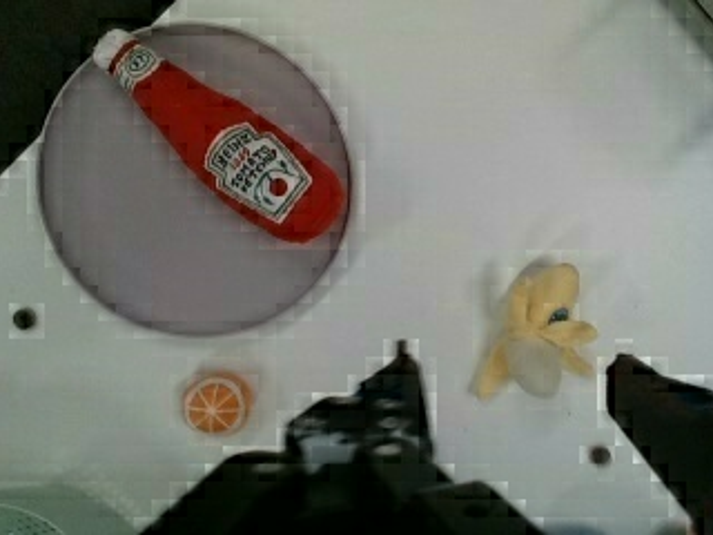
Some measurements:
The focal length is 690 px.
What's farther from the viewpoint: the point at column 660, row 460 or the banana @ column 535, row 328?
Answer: The banana @ column 535, row 328.
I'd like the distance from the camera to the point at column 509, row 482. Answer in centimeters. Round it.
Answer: That's 57 cm.
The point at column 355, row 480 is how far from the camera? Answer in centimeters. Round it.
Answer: Close to 11 cm.
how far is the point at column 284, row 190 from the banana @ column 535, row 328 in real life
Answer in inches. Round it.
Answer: approx 9 in
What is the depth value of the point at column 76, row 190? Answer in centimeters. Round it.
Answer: Estimated at 55 cm.
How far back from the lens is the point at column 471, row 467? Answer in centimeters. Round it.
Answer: 57 cm.
